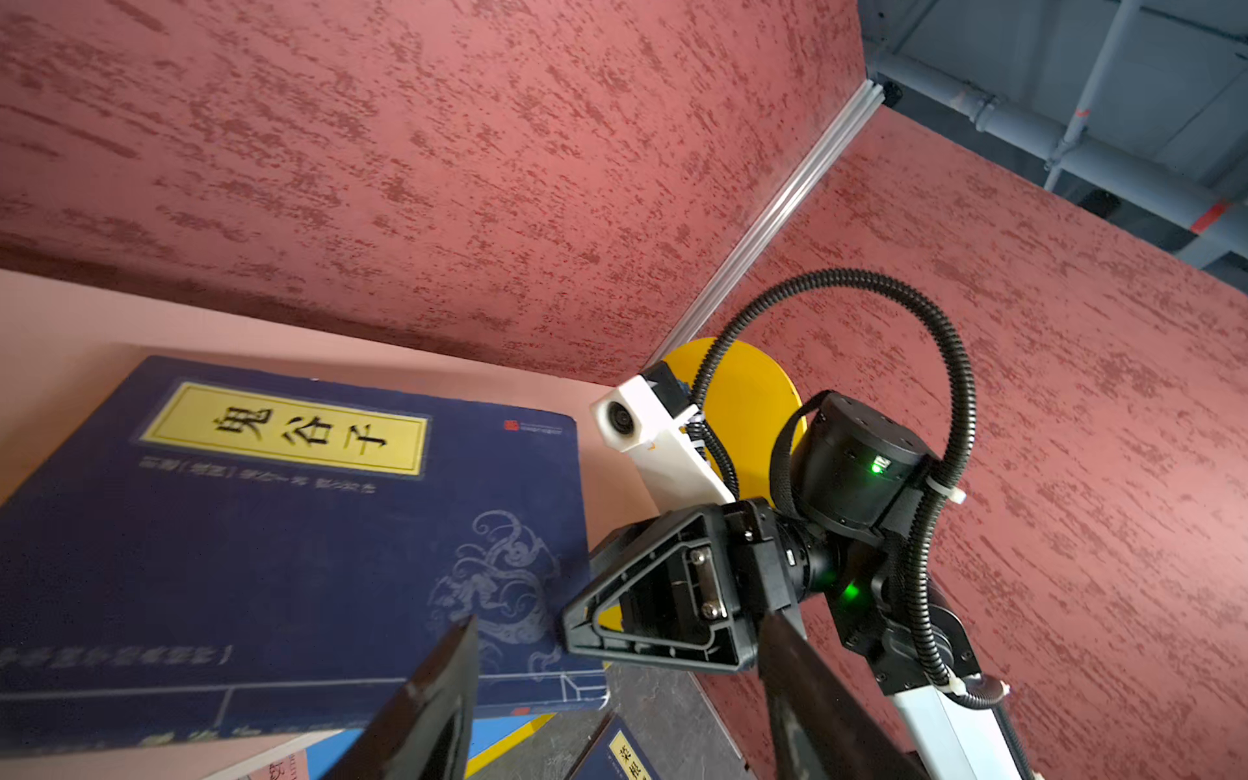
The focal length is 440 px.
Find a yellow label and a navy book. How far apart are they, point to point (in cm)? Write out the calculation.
Yellow label: at (210, 418), depth ≈ 17.0 cm
Navy book: at (253, 540), depth ≈ 15.1 cm
Offset in the image plane ≈ 5.0 cm
Depth offset = 17.0 − 15.1 = 1.9 cm
Total distance = √(offset in the image plane² + depth offset²) = √(5.0² + 1.9²) = 5.3 cm
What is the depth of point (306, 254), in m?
0.430
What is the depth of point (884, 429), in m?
0.242
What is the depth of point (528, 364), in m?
0.749
